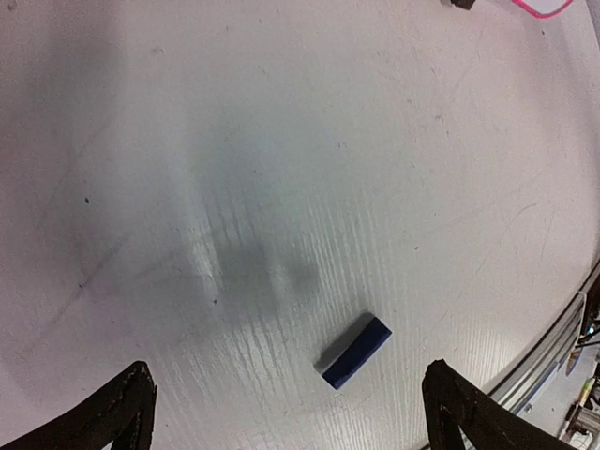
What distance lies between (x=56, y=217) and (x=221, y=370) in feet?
0.305

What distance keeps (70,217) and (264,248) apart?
0.078 meters

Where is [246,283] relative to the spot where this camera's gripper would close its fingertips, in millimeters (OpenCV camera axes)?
(-19, -26, 34)

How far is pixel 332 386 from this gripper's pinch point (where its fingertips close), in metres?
0.072

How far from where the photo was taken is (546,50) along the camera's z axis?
0.733 feet

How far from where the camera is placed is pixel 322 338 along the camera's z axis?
146 mm

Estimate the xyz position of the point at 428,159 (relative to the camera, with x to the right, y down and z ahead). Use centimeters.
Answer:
(7.4, -3.2, 16.0)

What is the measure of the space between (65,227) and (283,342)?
104 millimetres

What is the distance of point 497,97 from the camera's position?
0.185 meters

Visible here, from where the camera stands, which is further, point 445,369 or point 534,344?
point 534,344

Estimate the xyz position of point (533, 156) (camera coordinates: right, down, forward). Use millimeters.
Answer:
(204, -54, 213)

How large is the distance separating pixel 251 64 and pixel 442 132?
0.111 m

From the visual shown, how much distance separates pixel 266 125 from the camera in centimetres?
12.4

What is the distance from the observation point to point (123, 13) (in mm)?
96

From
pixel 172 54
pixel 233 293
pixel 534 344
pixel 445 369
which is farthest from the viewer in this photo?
pixel 534 344

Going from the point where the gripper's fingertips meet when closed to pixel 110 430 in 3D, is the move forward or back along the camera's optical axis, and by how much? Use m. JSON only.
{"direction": "back", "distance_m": 0.031}

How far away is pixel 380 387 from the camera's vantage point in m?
0.167

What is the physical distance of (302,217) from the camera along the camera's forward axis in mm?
135

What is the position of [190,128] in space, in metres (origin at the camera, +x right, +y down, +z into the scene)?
(-0.038, -0.034, 0.113)

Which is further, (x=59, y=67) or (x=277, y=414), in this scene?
(x=277, y=414)

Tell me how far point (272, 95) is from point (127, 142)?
6.0 centimetres

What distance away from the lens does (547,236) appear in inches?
9.36

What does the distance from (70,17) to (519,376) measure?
0.429 m

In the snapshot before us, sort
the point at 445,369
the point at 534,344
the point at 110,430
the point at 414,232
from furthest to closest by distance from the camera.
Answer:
1. the point at 534,344
2. the point at 414,232
3. the point at 445,369
4. the point at 110,430

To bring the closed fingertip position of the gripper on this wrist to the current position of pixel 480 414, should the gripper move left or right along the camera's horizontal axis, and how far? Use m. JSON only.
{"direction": "right", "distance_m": 0.046}

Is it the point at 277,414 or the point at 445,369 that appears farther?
the point at 277,414

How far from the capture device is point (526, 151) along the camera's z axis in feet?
0.677
